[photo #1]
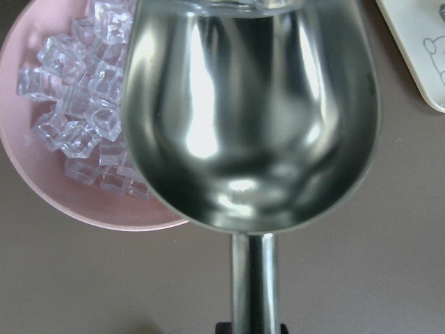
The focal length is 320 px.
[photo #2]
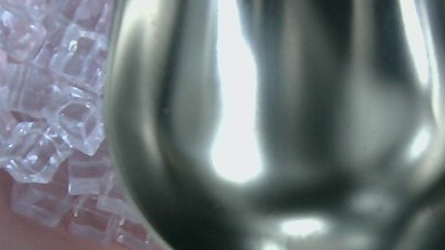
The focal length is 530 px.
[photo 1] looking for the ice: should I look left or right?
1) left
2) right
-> 1
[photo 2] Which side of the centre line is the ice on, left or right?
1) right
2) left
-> 2
